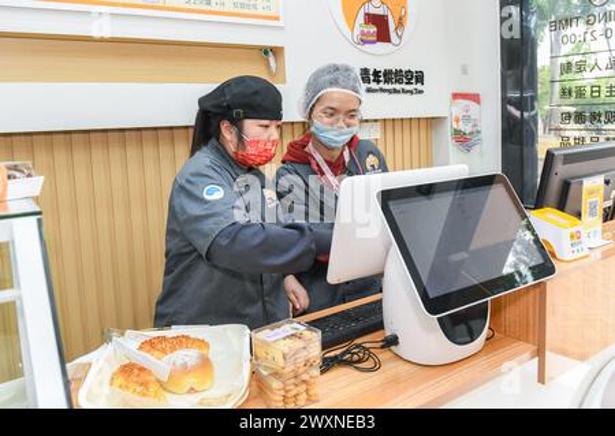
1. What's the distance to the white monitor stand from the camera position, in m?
1.53 m
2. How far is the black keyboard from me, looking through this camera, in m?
1.70 m
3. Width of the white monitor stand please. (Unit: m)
0.20 m
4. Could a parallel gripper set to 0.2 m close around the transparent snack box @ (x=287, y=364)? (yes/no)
Yes
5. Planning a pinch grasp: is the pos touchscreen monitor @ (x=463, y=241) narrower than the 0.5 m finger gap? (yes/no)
Yes
